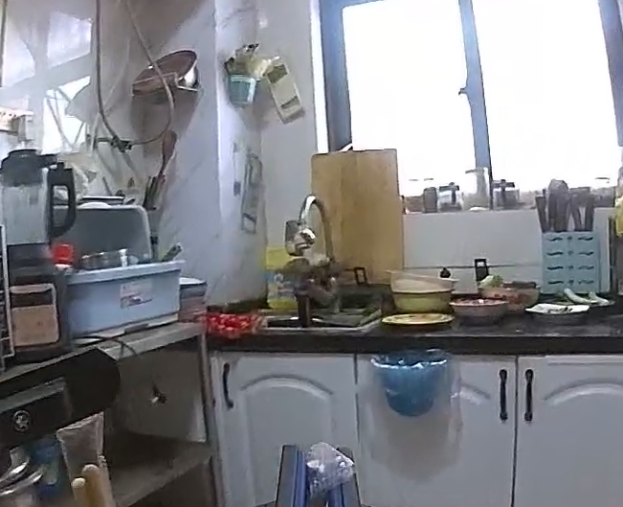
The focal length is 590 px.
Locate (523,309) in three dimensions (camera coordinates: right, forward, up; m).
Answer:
(0.595, 1.569, -0.147)

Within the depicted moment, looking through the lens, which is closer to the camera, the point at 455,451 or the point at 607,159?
the point at 455,451

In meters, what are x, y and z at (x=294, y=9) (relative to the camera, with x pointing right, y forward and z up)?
(-0.067, 2.134, 0.946)

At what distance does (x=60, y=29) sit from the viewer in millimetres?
1591

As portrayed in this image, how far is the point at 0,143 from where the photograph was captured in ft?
4.63

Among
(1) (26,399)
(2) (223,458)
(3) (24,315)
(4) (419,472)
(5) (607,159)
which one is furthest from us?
(5) (607,159)

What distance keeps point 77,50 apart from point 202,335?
0.97m

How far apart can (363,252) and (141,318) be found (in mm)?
823

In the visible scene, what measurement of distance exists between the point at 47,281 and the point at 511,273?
1378 mm

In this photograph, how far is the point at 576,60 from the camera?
185.6 centimetres

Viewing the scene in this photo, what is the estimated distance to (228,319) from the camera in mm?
1594

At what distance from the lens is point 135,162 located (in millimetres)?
1912

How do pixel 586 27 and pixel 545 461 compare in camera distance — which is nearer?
pixel 545 461

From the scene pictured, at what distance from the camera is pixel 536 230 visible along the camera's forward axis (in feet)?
5.96

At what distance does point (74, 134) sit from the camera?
1.67 meters

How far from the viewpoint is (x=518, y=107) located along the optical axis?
1.95 meters

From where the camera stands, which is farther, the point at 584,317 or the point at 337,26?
the point at 337,26

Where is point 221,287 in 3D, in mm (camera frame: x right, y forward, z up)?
(-294, 1906, -107)

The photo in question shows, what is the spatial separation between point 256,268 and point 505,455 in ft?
3.69

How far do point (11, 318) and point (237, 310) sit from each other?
961 millimetres

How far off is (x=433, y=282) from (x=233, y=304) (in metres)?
0.66

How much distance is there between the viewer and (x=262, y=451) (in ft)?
5.17

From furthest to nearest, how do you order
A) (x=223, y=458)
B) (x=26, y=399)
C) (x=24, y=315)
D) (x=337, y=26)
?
1. (x=337, y=26)
2. (x=223, y=458)
3. (x=24, y=315)
4. (x=26, y=399)
